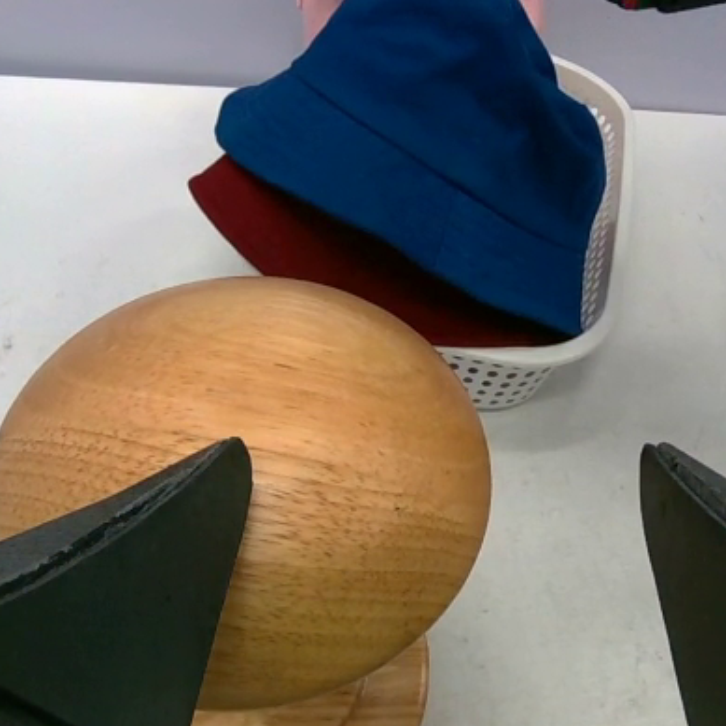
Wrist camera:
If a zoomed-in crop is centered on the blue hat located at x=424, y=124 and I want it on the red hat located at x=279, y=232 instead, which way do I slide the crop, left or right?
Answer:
left
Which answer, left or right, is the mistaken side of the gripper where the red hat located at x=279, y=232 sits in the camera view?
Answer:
right
